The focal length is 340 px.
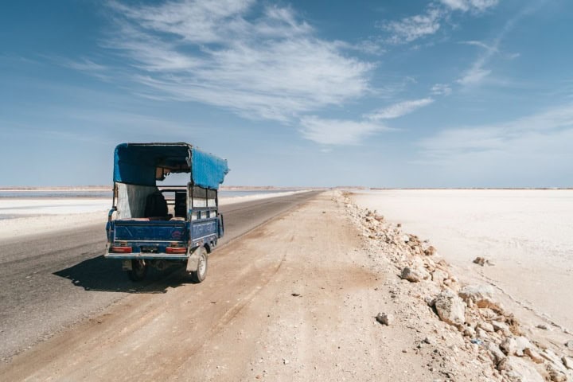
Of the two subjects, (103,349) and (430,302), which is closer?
(103,349)

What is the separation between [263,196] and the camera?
78.4 meters

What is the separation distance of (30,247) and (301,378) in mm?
14616

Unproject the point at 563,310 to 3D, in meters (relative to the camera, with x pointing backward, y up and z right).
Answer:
(-9.73, -3.45, 7.96)

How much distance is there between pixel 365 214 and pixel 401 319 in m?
25.8

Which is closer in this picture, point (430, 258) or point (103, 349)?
point (103, 349)

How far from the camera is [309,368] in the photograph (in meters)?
5.00

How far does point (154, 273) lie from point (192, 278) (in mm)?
1851

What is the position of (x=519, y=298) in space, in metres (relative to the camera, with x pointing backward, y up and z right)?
(-10.83, -3.46, 7.46)

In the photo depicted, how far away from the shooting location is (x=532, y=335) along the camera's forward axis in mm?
8031

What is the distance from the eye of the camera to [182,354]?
5.36m

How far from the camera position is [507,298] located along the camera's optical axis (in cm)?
1088

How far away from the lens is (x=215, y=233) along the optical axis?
11242 mm

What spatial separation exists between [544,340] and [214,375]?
767cm

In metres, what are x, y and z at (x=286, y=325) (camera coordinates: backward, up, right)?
(-6.49, -2.59, -0.01)

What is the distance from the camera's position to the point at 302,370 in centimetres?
495

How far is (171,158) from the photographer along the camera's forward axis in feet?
37.8

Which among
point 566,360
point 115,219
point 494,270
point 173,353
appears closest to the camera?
point 173,353

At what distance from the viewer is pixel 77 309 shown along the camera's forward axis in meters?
7.29

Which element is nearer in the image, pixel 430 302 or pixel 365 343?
pixel 365 343

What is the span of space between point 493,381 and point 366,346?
184 centimetres

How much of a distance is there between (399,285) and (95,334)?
7.17m

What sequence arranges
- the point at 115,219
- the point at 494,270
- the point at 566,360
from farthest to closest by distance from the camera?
the point at 494,270 → the point at 115,219 → the point at 566,360
